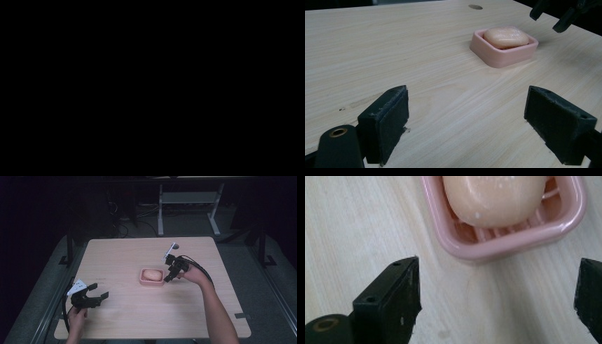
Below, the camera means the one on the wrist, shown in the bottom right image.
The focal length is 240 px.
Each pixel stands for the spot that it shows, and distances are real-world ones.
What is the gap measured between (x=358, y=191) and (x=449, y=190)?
8.4 centimetres

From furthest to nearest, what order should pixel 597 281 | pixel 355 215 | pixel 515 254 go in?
pixel 355 215 > pixel 515 254 > pixel 597 281

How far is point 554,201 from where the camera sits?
0.453 feet

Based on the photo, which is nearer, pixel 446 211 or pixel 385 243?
pixel 446 211

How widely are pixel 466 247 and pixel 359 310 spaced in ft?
0.248

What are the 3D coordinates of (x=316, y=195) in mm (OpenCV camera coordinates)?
(-100, -48, 185)

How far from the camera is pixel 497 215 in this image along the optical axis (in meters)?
0.123

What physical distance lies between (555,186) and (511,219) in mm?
40

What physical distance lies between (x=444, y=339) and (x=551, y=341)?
69 mm

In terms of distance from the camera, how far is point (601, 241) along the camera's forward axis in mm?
149

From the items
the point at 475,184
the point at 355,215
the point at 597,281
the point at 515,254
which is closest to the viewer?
the point at 597,281

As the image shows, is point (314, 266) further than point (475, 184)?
Yes

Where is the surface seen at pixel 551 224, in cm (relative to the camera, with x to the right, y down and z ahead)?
(5.3, -1.9, 12.5)

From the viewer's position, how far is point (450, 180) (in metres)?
0.128

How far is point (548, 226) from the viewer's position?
0.125 m

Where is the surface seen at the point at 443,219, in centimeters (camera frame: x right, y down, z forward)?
(-0.5, -2.2, 13.3)

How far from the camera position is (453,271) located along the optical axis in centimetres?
16.4

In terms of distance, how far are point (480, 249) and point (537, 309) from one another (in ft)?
0.197

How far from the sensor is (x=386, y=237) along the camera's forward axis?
6.83 inches

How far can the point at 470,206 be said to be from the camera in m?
0.125

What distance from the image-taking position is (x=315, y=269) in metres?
0.181

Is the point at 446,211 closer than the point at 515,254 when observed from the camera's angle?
Yes
